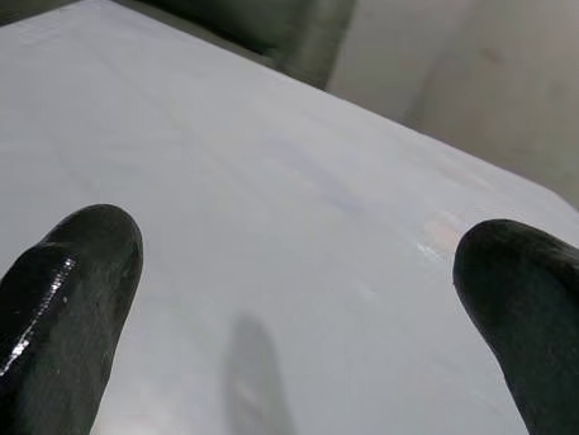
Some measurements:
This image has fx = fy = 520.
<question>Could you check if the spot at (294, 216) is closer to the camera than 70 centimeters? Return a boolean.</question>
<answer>true</answer>
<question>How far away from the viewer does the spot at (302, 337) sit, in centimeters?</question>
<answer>21.5 centimeters</answer>
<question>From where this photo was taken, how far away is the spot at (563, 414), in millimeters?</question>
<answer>75 millimeters</answer>
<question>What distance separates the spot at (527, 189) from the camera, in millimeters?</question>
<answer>744 millimeters</answer>
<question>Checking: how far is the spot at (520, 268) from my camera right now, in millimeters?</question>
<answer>84 millimeters</answer>
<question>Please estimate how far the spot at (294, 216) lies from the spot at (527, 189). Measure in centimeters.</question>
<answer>54.5 centimeters</answer>
